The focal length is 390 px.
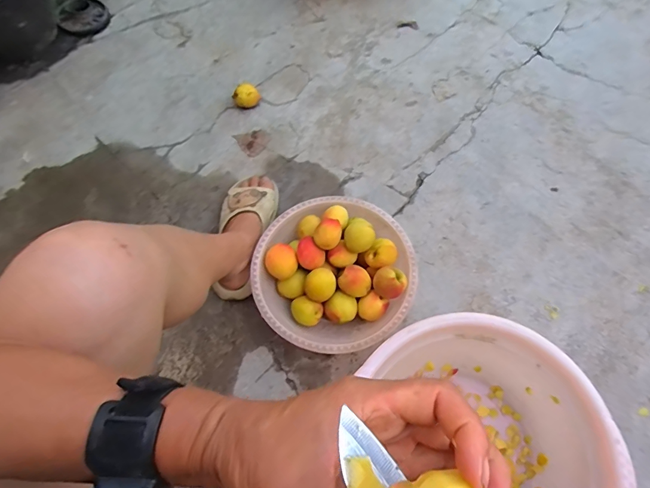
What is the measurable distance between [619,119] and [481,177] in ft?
1.300

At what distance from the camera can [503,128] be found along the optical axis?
0.872m

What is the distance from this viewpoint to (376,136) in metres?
0.880

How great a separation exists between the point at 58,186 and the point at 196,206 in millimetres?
266

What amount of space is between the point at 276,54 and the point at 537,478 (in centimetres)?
102.8

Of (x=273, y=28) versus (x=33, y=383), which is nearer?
(x=33, y=383)

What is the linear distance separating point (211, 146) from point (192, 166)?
6.6cm

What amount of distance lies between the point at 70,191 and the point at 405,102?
732 millimetres

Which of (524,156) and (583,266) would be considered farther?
(524,156)

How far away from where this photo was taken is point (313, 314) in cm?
67.6

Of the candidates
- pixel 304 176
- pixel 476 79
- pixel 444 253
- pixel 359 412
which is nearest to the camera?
pixel 359 412

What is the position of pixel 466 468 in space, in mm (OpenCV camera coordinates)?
(63, 100, 171)

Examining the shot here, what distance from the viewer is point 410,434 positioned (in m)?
0.211

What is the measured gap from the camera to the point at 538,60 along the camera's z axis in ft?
3.150

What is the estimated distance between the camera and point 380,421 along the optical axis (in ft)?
0.658

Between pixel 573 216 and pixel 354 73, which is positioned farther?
pixel 354 73

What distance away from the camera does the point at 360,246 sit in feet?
2.154

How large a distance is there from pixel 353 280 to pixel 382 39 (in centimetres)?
68.1

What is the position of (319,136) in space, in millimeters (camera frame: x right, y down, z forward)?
(-9, -240, 885)

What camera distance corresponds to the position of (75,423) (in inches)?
8.90

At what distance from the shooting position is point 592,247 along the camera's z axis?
2.470 feet

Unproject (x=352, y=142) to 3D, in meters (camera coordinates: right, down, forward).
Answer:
(0.064, -0.227, 0.874)

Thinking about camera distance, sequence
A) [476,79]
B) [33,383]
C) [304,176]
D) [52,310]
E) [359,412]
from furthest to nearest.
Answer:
[476,79] > [304,176] > [52,310] > [33,383] > [359,412]
